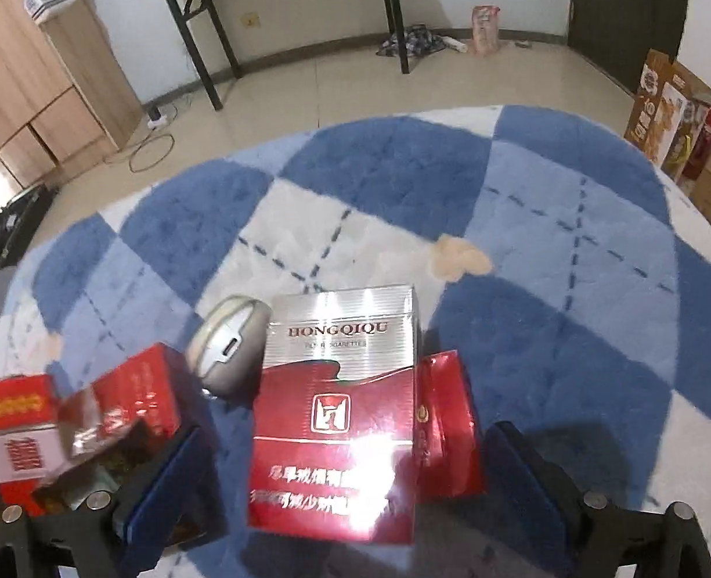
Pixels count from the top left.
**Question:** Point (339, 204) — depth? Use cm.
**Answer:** The depth is 23.5 cm.

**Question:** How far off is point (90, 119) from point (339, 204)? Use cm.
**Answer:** Roughly 167.6 cm.

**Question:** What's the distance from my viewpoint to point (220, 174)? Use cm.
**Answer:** Point (220, 174) sits about 27.9 cm away.

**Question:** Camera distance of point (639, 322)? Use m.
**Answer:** I'd estimate 0.156 m.

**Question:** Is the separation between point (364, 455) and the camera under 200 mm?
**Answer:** yes

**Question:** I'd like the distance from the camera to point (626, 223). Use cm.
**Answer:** The depth is 18.9 cm.

